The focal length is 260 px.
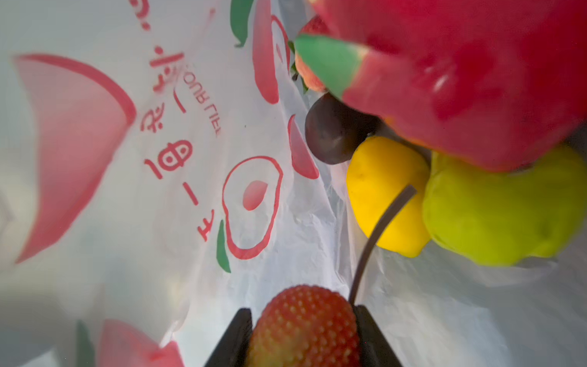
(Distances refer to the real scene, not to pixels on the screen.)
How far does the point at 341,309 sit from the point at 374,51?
2.86 inches

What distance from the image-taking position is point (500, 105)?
0.068 m

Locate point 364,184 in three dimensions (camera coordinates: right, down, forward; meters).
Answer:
(0.050, 0.000, 0.181)

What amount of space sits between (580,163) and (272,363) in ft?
0.434

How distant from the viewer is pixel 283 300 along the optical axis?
3.05 inches

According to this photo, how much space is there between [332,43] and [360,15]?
0.011 meters

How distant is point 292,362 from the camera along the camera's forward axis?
66 millimetres

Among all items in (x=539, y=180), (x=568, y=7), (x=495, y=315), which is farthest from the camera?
(x=495, y=315)

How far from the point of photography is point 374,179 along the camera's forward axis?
0.575ft

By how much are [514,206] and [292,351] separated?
0.099m

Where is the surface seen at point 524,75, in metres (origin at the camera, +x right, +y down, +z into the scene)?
(0.058, -0.025, 0.063)

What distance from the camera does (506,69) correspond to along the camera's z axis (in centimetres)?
6.3

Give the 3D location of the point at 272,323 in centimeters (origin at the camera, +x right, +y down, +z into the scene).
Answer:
(-0.6, 3.6, 7.2)

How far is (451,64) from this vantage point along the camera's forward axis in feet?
0.219

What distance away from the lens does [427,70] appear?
0.071m

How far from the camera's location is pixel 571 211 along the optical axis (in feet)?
0.324

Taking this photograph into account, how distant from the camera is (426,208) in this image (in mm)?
134

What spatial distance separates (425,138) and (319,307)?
0.061 m

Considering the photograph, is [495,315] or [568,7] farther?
[495,315]

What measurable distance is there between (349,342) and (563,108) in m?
0.082

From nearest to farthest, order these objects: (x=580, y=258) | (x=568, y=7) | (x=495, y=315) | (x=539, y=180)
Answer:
(x=568, y=7) → (x=539, y=180) → (x=580, y=258) → (x=495, y=315)

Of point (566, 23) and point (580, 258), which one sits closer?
point (566, 23)

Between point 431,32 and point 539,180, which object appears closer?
point 431,32
